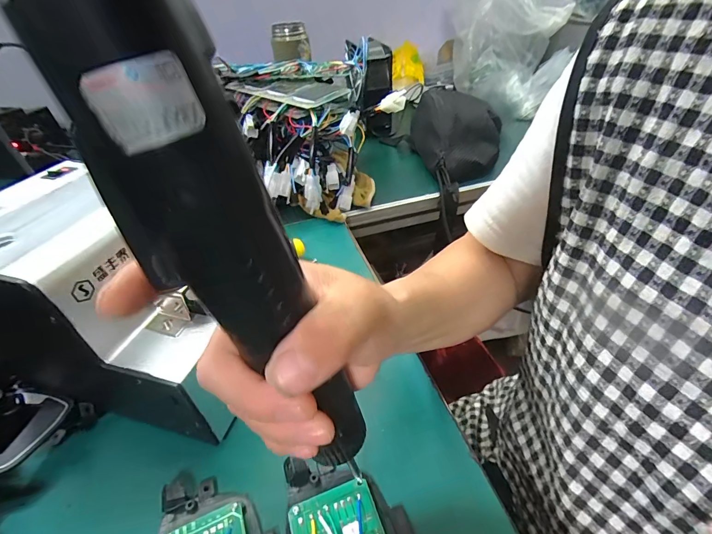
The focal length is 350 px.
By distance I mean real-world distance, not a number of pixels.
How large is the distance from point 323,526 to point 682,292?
0.718ft

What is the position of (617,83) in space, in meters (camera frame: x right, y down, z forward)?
(0.134, -0.094, 0.181)

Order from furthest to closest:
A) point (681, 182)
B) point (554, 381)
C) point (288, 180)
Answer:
1. point (288, 180)
2. point (554, 381)
3. point (681, 182)

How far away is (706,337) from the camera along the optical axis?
5.96 inches

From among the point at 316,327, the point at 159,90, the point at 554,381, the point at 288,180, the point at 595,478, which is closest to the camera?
the point at 159,90

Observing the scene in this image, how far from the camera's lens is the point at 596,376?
0.193 m

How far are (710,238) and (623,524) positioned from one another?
0.523ft

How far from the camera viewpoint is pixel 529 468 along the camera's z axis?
26.2 cm

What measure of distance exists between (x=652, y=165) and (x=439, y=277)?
0.122 m

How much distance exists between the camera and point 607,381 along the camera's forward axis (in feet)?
0.615

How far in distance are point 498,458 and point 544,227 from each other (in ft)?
0.715

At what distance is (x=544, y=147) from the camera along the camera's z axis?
227 millimetres

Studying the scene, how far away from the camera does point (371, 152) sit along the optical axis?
62.3cm

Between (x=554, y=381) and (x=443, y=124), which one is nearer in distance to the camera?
(x=554, y=381)

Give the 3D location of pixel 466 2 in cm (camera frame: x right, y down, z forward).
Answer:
(23.8, -56.5, 75.9)

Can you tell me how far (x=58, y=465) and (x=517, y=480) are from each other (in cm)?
34.7

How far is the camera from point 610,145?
18.6cm

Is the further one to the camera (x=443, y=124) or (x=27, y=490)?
(x=443, y=124)

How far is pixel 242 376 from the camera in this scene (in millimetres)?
131

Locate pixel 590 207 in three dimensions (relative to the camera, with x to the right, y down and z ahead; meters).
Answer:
(0.132, -0.034, 0.200)

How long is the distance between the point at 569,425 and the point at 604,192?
0.452 feet

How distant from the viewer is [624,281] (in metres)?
0.180

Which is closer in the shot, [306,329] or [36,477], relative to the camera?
[306,329]
